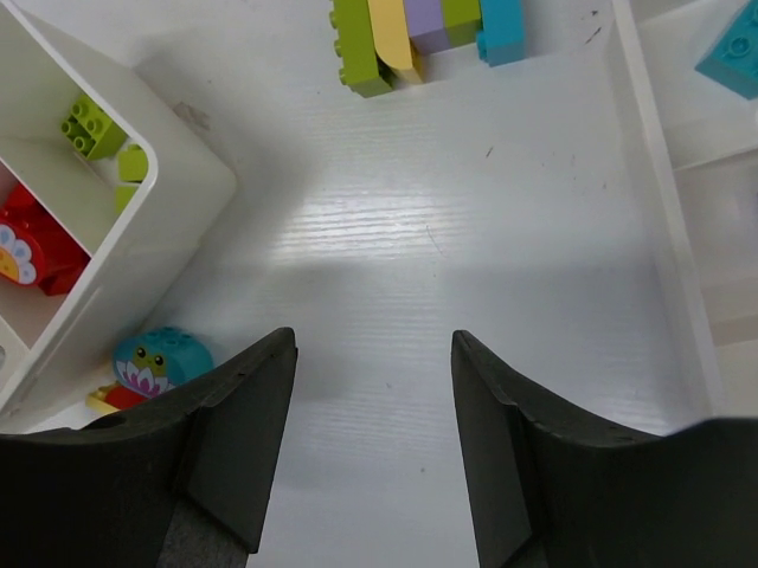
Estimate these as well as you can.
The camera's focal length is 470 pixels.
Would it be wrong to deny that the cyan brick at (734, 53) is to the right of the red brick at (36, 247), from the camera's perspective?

Yes.

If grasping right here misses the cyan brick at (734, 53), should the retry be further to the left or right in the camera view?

Right.

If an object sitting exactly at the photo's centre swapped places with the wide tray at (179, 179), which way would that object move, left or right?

Left.

